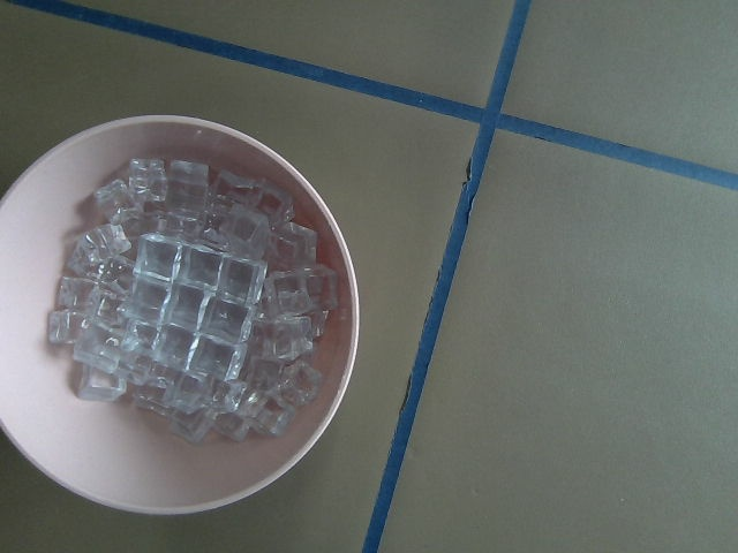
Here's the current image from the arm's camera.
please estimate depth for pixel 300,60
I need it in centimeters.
35.7
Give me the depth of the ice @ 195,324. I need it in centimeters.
31.2
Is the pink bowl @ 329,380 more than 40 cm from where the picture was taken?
no
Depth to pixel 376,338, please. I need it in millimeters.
358
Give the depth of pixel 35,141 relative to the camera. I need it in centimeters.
36.5
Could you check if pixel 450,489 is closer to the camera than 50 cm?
yes
